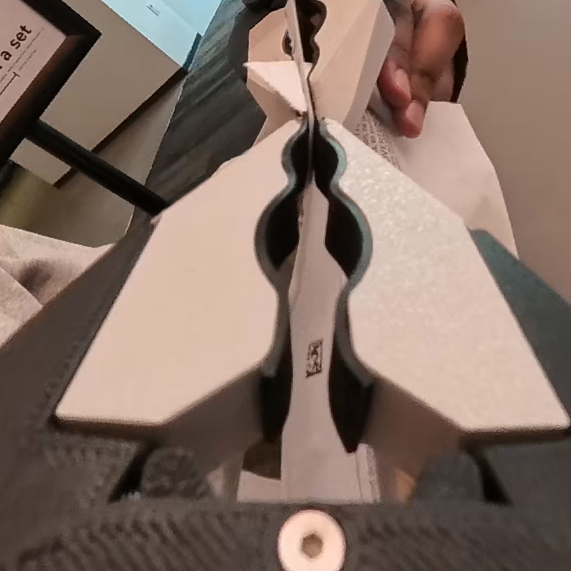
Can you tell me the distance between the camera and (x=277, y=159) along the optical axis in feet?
0.359

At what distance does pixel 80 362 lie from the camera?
0.077 metres

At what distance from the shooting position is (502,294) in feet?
0.269

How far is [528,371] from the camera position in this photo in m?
0.073

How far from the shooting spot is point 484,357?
2.93 inches
